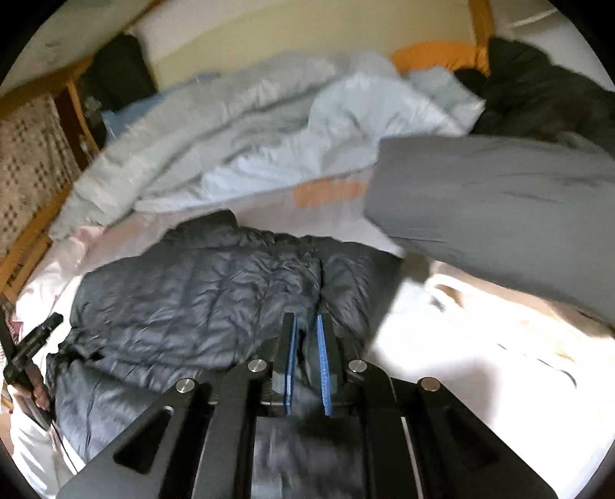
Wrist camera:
At what distance from the camera does the grey garment at 500,211 appear, in cm? Just the number.
Answer: 10.3
For this image, determine the depth of point 344,435. (in cm) Just the number.
Answer: 12.4
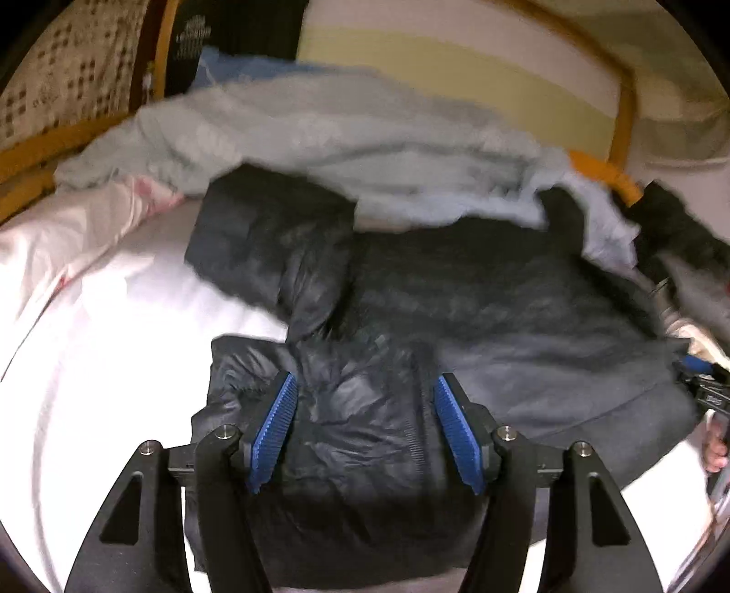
At what distance from the camera does the dark quilted puffer jacket at 479,292 appear, in cm? Just the number.
Answer: 27.5
For this image, determine the depth of point 215,109. (in cm) Just the number.
Answer: 43.8
